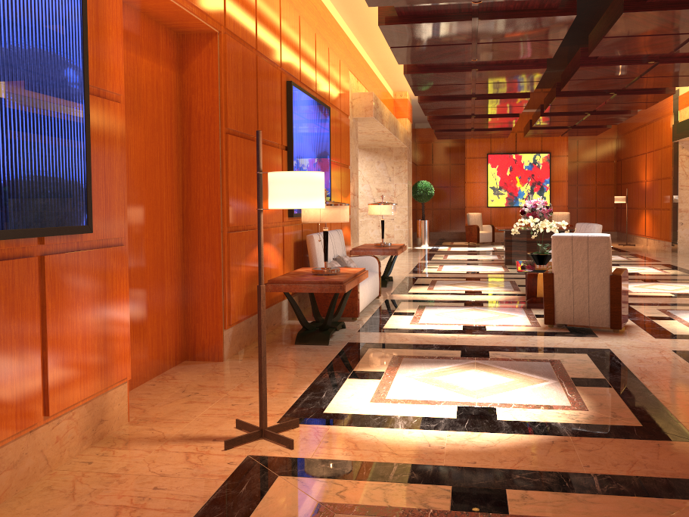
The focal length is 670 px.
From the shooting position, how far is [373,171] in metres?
17.5

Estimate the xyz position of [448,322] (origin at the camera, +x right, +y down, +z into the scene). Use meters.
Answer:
(1.12, 0.68, 7.16)

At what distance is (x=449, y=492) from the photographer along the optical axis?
9.72 ft

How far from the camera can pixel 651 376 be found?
4.83 m

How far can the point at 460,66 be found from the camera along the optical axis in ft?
33.3

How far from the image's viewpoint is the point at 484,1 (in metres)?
6.88

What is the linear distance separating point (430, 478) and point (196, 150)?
3.35m

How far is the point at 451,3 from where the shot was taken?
6.96 meters

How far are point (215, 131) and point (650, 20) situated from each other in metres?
5.12

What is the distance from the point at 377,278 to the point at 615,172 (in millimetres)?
17098

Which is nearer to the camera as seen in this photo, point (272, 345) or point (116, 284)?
point (116, 284)

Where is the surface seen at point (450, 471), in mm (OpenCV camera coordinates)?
(500, 1003, 3186)

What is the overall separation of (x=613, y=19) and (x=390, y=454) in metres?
6.19

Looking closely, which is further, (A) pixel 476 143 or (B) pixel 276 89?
(A) pixel 476 143

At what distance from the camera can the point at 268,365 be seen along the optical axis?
5.35 metres

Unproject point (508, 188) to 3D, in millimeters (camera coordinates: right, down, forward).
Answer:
(5286, -2241, 21384)

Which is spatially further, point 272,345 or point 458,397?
point 272,345

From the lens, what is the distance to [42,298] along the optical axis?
10.3 ft

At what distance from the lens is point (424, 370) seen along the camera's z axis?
5105 millimetres

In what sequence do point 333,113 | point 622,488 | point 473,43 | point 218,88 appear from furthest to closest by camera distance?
point 333,113 → point 473,43 → point 218,88 → point 622,488

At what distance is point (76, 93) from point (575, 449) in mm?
3058

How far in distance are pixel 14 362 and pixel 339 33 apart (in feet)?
26.8

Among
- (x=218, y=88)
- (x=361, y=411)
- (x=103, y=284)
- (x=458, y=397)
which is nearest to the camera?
(x=103, y=284)
